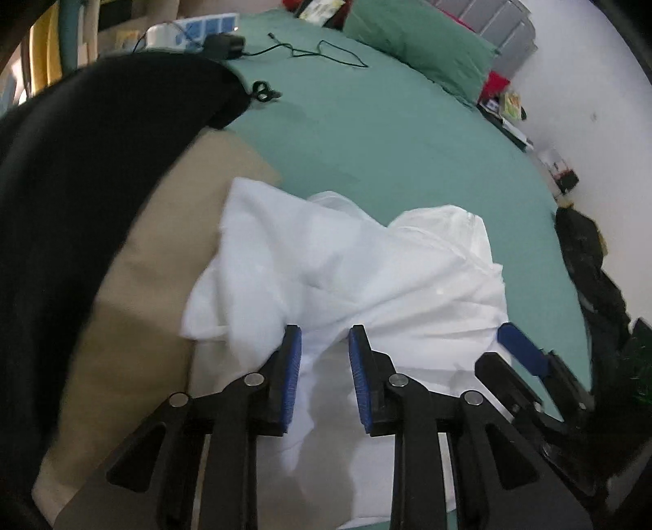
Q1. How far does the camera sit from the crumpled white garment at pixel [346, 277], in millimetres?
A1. The crumpled white garment at pixel [346, 277] has a depth from the camera of 121 mm.

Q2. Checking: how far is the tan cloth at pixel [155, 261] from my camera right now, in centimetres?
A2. From where the picture was taken, the tan cloth at pixel [155, 261] is about 7.7 cm away.

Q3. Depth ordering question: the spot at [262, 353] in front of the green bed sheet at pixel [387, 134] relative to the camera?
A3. yep

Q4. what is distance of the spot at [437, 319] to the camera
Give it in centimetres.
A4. The camera sees the spot at [437, 319] at a depth of 13.7 cm.

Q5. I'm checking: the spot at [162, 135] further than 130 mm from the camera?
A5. nope

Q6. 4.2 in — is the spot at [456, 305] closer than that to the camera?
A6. nope

